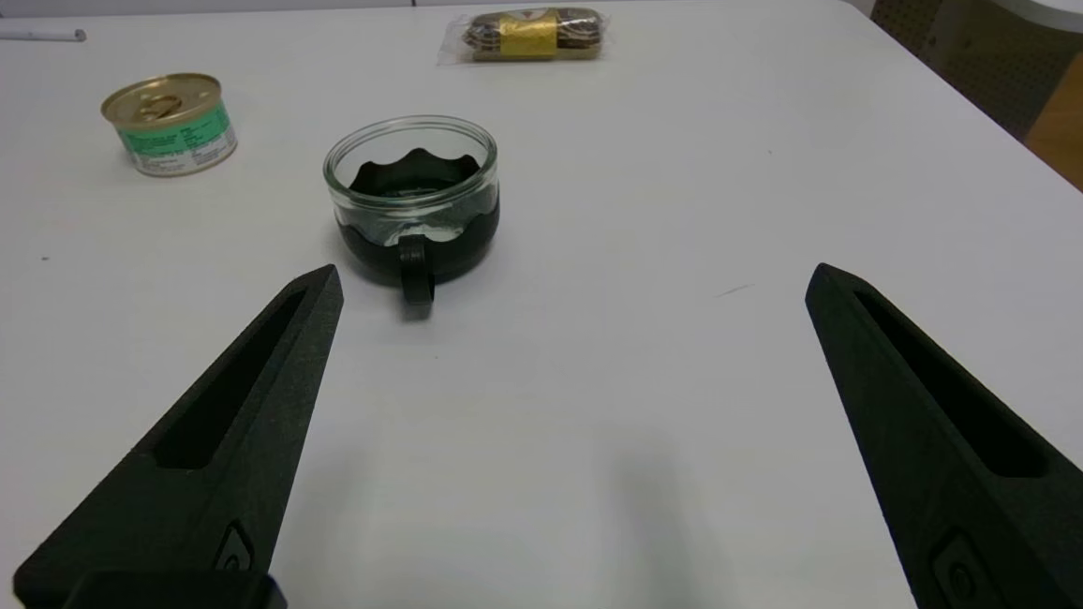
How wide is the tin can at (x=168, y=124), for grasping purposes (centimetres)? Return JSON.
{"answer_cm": 6.4}

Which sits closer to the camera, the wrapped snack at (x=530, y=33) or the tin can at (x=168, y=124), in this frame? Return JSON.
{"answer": "tin can"}

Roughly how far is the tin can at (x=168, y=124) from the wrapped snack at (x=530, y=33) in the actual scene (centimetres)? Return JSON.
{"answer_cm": 28.9}

